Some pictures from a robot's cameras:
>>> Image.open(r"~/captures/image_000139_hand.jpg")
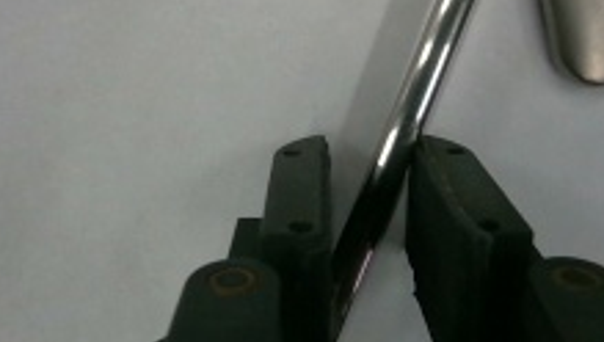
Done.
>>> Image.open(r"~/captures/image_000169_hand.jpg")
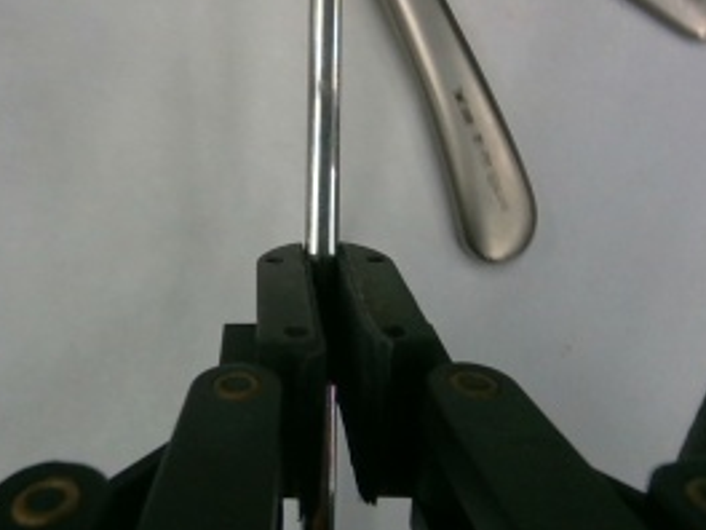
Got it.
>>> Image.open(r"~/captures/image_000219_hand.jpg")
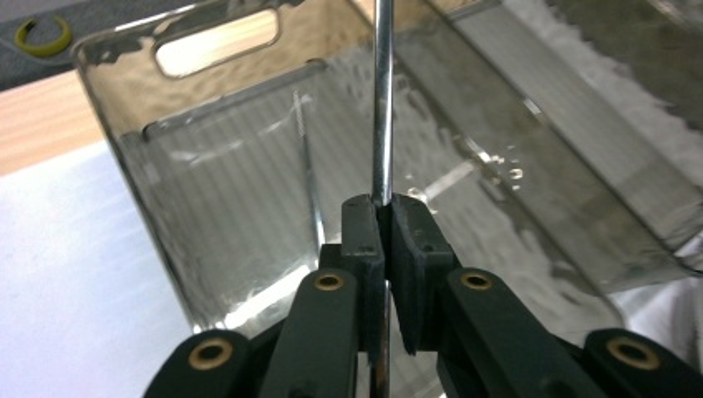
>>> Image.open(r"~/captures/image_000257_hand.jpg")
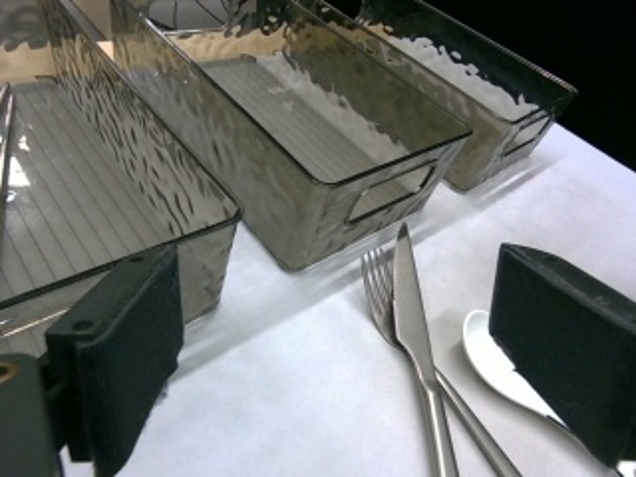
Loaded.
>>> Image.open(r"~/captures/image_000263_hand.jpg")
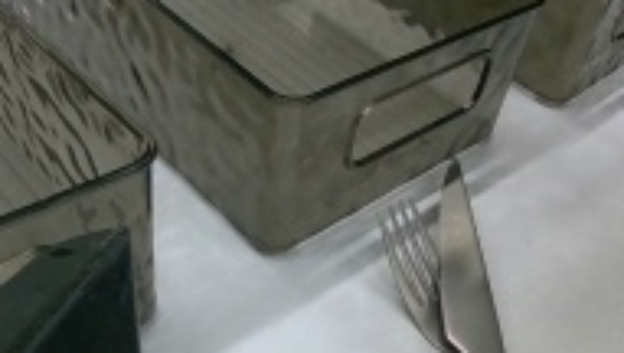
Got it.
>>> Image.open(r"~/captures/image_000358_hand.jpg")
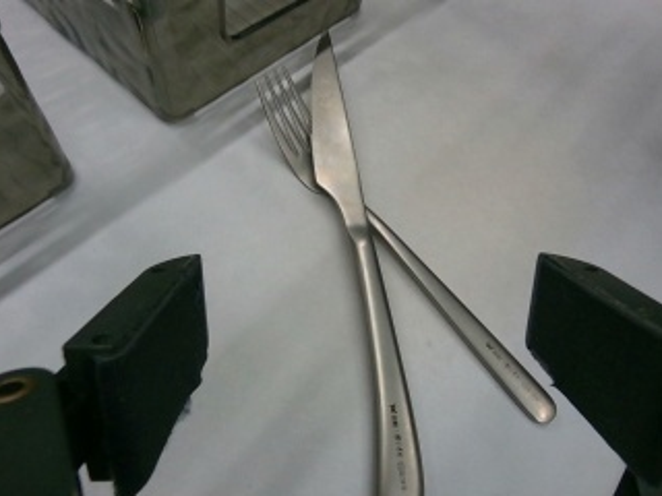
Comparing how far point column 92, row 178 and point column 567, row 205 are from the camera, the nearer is point column 92, row 178.
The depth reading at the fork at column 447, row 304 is 194 mm.
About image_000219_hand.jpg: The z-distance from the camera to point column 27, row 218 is 223 mm.
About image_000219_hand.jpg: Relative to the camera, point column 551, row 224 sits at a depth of 223 mm.
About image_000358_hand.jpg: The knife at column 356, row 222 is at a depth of 201 mm.
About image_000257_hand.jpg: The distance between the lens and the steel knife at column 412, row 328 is 260 mm.
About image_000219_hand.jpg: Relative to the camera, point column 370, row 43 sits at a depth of 221 mm.
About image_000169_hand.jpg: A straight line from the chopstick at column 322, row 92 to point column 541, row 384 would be 92 mm long.
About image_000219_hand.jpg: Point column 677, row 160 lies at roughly 281 mm from the camera.
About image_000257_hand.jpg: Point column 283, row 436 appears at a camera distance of 207 mm.
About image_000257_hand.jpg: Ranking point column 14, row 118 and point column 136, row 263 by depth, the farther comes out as point column 14, row 118.
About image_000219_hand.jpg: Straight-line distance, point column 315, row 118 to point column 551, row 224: 176 mm.
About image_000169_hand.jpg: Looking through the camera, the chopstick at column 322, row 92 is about 89 mm away.
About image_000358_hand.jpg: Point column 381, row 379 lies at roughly 174 mm from the camera.
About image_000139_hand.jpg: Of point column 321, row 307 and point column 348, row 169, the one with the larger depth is point column 348, row 169.
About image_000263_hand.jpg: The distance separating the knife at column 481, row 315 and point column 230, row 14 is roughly 241 mm.
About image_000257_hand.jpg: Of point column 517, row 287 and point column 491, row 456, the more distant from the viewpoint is point column 491, row 456.
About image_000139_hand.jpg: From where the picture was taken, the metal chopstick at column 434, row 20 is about 105 mm away.
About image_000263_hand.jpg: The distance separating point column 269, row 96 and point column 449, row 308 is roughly 103 mm.
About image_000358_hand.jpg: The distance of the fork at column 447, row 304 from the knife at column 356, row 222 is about 54 mm.
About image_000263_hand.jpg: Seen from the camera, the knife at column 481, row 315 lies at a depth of 258 mm.
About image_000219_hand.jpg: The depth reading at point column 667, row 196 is 271 mm.
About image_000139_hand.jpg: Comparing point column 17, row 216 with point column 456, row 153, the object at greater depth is point column 17, row 216.
